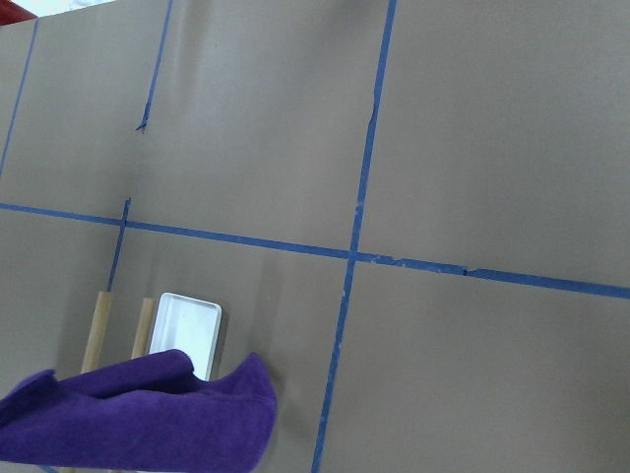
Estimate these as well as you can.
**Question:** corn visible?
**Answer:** No.

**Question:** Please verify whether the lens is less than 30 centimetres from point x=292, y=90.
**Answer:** No.

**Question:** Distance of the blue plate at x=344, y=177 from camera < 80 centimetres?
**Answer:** Not visible.

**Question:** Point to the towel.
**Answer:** x=139, y=419

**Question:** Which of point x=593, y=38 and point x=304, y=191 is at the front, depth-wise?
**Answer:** Point x=593, y=38.

